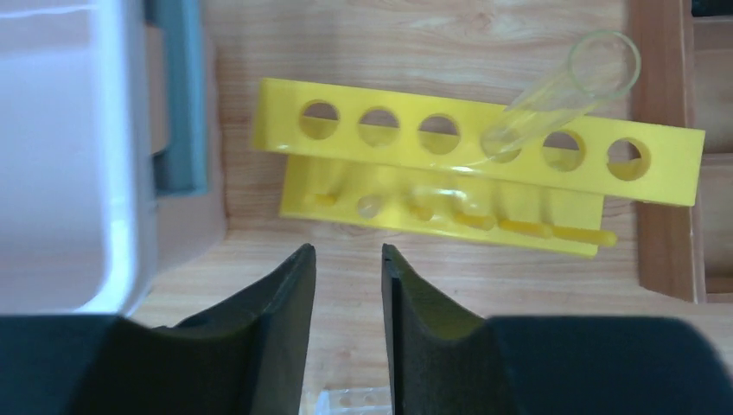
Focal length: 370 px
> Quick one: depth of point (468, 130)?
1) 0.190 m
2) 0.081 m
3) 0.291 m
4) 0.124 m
1
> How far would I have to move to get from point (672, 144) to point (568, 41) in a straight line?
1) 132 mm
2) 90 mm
1
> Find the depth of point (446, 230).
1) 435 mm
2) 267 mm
2
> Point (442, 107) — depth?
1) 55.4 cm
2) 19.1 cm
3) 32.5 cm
2
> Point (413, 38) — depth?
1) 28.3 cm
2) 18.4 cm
1
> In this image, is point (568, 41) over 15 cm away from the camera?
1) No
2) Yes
2
